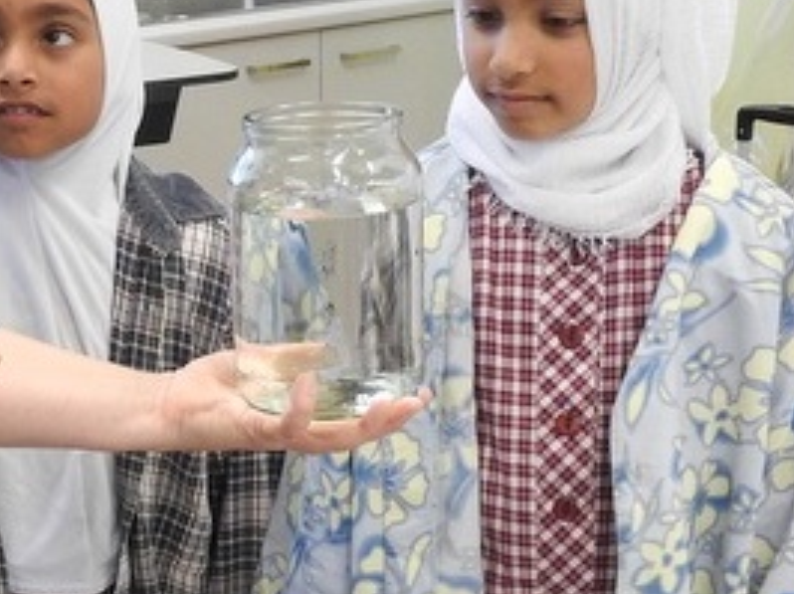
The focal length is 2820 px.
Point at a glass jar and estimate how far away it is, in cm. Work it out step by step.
Location: (326, 258)
Opposite edges: (323, 105), (329, 419)
Span in the image = √((329 - 323)² + (419 - 105)²) = 314 px
Actual span ≈ 22.3 cm
Depth = focal length · actual span / span in the image = 2820 · 22.3 / 314 = 200.3 cm
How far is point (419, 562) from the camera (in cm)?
229.2
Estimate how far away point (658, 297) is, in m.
2.23
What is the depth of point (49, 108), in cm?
235.7
